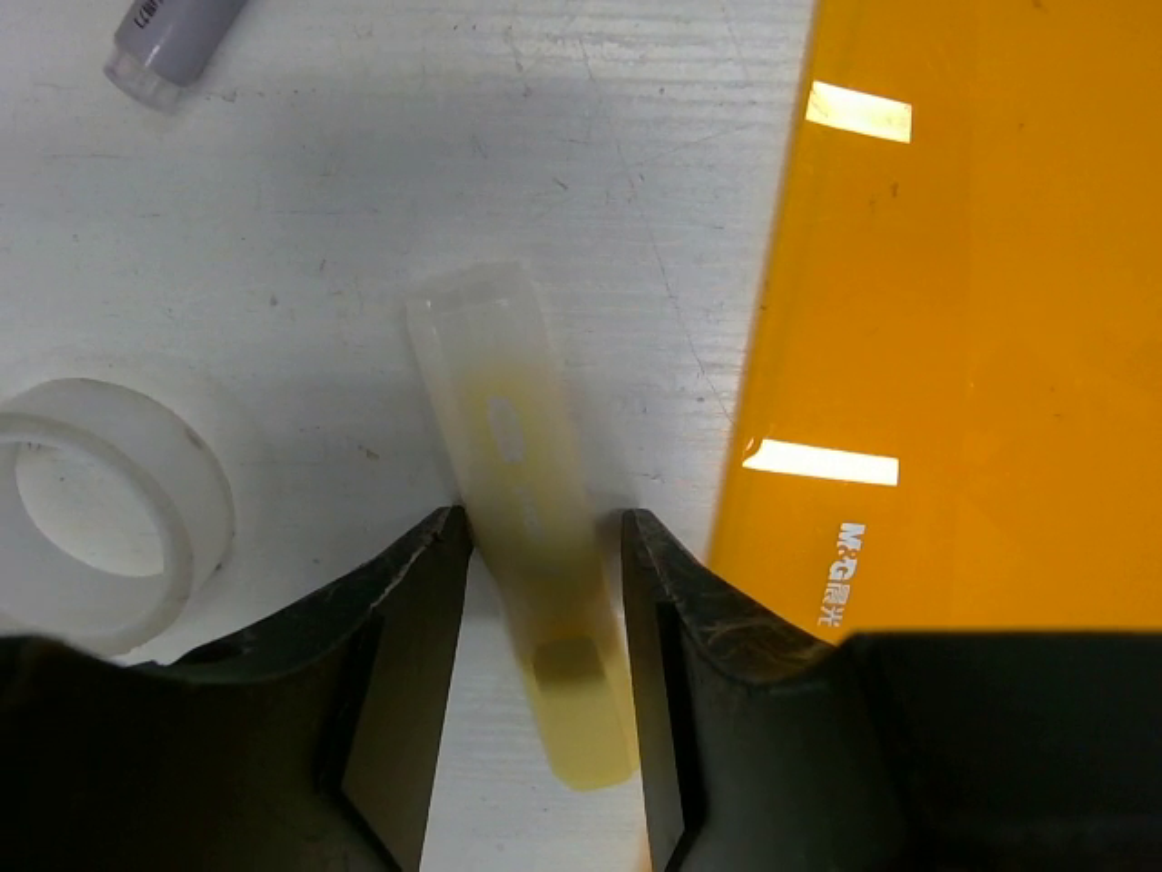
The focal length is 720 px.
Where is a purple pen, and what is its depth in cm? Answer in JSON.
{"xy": [173, 37], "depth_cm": 11.1}
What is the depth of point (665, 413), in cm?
14.3
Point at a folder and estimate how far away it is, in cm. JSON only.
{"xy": [981, 309], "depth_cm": 13.5}
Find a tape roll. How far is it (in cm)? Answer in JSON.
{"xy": [100, 511], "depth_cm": 14.6}
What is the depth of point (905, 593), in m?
0.16
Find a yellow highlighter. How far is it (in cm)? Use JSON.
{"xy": [518, 527], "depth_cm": 14.1}
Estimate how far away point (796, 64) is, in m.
0.12
